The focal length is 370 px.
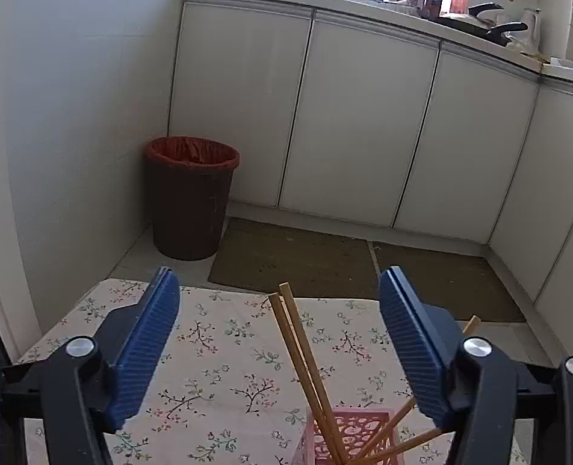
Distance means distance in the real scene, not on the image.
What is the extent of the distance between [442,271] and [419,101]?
582 mm

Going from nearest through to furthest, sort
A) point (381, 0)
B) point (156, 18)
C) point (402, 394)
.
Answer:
point (402, 394), point (156, 18), point (381, 0)

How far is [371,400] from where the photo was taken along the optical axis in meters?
0.417

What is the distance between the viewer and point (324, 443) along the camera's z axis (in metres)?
0.296

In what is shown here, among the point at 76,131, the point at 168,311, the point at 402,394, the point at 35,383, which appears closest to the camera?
the point at 35,383

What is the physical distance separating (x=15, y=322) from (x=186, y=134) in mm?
900

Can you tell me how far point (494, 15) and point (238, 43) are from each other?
997 millimetres

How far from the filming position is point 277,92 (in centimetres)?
106.4

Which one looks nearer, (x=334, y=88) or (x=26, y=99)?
(x=26, y=99)

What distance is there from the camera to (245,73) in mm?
1040

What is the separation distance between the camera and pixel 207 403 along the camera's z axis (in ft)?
1.244

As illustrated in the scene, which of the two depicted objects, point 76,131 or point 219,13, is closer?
point 76,131

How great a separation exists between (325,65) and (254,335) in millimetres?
841

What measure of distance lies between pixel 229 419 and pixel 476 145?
1.120 meters

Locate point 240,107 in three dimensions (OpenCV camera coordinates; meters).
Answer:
(-0.143, -0.382, 1.093)

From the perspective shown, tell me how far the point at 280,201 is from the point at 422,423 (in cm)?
94.1

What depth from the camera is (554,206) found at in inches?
35.44

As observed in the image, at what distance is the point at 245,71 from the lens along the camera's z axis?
103.6 cm

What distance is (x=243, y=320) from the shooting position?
1.637 feet

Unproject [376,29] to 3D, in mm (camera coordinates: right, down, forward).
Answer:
(270, -589, 950)

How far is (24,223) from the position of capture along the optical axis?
0.506 meters

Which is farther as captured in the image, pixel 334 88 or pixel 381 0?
pixel 381 0

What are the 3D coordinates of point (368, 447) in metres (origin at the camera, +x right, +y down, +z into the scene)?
(0.069, 0.185, 0.273)
